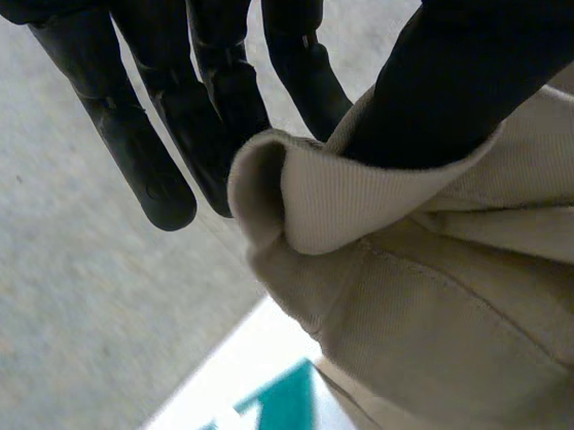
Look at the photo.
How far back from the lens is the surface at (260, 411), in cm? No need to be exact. 31 centimeters
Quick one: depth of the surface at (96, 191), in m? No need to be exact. 0.49 meters
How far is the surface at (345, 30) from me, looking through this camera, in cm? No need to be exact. 64 centimeters
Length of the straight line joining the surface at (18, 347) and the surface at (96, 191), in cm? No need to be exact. 20 centimeters
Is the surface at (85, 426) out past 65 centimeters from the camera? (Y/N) N
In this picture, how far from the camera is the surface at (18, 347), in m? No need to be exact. 0.45 meters
